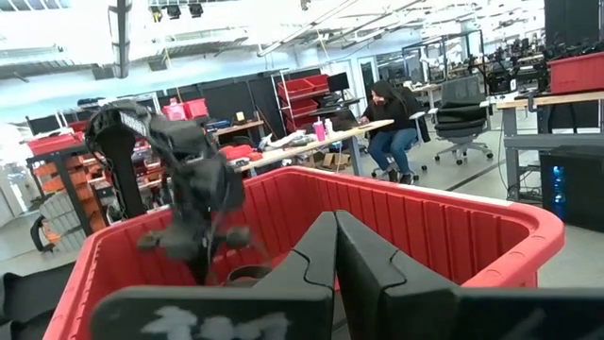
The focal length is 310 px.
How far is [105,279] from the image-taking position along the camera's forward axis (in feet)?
1.481

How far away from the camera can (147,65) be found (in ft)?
15.354

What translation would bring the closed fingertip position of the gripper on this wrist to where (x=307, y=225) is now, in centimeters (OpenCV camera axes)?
(-0.1, 10.7, 61.3)

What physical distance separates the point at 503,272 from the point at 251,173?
8.402 ft

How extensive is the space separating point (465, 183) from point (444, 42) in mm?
3382

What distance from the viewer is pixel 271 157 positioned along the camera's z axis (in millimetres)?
2628

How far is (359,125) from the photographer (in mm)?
3306

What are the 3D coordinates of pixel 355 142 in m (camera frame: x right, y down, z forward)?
(0.590, -0.337, 3.459)

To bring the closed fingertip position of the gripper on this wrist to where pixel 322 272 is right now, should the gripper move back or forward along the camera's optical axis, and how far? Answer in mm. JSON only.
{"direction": "back", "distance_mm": 46}

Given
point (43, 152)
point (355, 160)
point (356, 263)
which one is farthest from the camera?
point (355, 160)

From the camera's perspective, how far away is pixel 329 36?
540.0 centimetres

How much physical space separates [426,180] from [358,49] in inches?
124.46

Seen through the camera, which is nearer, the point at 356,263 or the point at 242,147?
the point at 356,263

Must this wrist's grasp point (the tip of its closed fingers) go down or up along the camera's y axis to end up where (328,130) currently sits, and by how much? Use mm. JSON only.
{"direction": "up", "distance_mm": 410}

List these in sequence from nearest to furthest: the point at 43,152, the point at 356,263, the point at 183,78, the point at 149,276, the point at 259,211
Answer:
the point at 356,263 < the point at 149,276 < the point at 259,211 < the point at 43,152 < the point at 183,78

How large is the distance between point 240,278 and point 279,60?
5.151 metres

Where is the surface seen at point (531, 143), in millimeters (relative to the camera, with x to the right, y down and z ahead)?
(1712, -217, 2270)

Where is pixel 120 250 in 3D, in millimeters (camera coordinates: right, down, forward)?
(-322, 138, 535)

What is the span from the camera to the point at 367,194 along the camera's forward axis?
48.9 centimetres

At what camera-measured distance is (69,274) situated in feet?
1.974

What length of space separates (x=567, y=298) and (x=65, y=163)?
109.14 inches

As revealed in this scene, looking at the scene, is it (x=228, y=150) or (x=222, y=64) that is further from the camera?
(x=222, y=64)

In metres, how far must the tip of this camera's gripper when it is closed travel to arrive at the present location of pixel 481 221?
0.283

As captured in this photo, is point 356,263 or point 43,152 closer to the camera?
point 356,263

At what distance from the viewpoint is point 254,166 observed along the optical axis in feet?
8.450

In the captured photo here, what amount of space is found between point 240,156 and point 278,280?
2.669m

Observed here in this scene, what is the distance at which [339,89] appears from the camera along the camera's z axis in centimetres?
479.0
